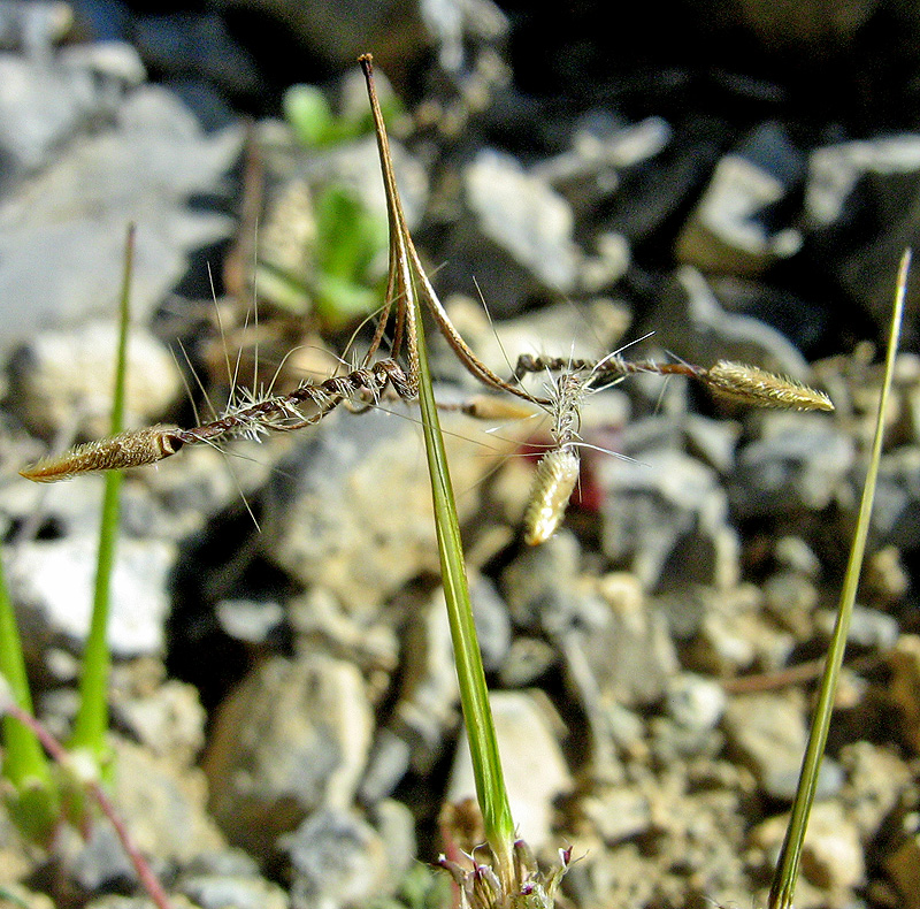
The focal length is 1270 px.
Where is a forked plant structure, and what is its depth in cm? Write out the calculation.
Pixel: (406, 383)
Opposite edges: (27, 470), (820, 395)
Size in the image = √((820 − 27)² + (470 − 395)²) = 797 px
Actual size ≈ 3.9 cm
Depth = focal length × actual size ÷ size in the image = 1270 × 3.9 ÷ 797 = 6.2 cm
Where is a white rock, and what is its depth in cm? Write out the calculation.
Pixel: (71, 592)
Opposite edges: (9, 582), (168, 601)
Size in the image = √((168 − 9)² + (601 − 582)²) = 160 px
Actual size ≈ 1.4 cm
Depth = focal length × actual size ÷ size in the image = 1270 × 1.4 ÷ 160 = 11.1 cm
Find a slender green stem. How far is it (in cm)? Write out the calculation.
Pixel: (462, 629)
Opposite edges: (416, 303), (504, 864)
Size in the image = √((504 − 416)² + (864 − 303)²) = 568 px
Actual size ≈ 2.8 cm
Depth = focal length × actual size ÷ size in the image = 1270 × 2.8 ÷ 568 = 6.3 cm
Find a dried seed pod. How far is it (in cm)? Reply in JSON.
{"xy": [108, 453], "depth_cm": 6.0}
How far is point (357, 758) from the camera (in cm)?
10.8
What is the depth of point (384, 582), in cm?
12.1
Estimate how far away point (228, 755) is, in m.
0.109
